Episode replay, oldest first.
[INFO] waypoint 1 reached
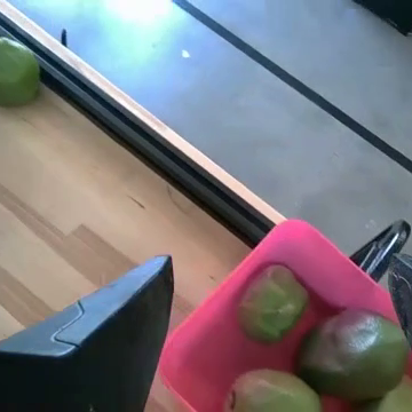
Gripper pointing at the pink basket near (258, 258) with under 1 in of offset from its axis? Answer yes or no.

no

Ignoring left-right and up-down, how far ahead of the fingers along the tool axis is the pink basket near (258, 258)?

4.4 in

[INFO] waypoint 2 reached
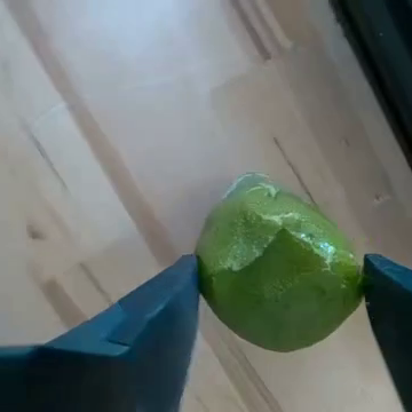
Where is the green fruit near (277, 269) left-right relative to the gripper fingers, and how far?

0.2 in to the left

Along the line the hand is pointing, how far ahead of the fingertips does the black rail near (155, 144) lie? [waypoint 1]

8.0 in

